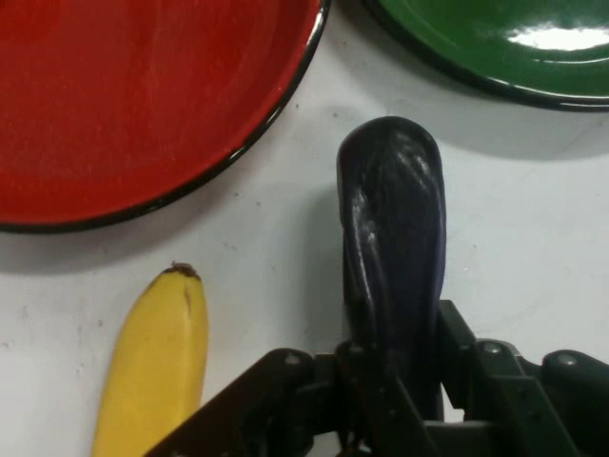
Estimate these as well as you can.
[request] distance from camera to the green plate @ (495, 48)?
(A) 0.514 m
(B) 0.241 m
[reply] (B) 0.241 m
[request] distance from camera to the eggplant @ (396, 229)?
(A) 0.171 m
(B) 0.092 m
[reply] (A) 0.171 m
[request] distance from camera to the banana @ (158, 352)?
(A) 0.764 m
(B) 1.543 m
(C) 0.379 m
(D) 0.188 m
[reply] (D) 0.188 m
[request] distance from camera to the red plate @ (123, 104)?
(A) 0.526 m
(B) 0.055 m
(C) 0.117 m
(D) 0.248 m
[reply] (D) 0.248 m
